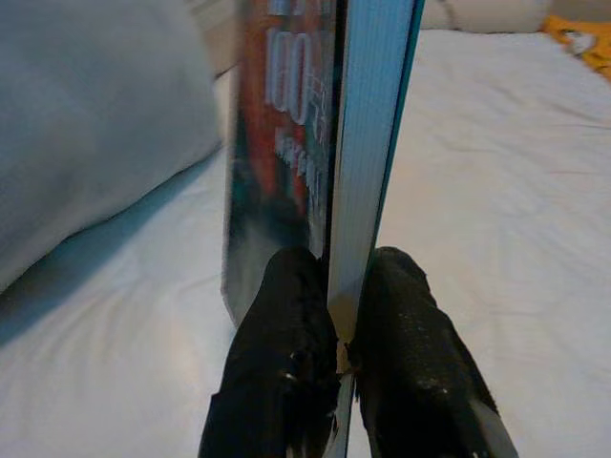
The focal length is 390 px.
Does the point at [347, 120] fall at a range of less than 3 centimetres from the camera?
Nope.
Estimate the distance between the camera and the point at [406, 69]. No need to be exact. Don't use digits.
Six centimetres.
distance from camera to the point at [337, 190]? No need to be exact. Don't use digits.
Seven centimetres.
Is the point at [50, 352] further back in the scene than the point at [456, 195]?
Nope.
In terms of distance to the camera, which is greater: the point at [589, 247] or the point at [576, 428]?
The point at [589, 247].
